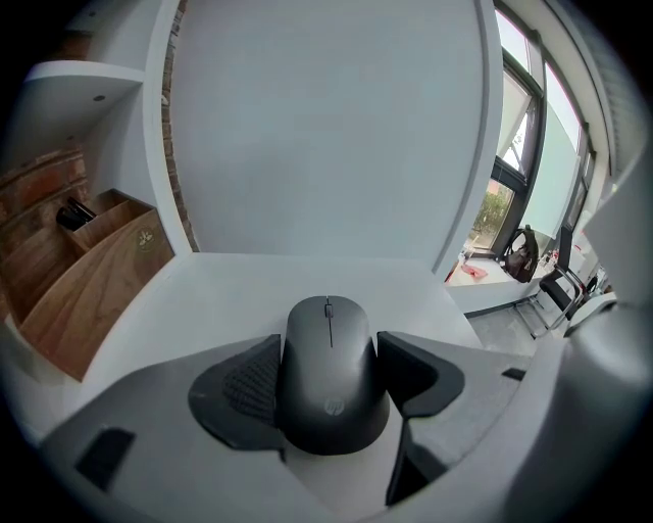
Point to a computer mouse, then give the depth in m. (333, 357), 0.078 m
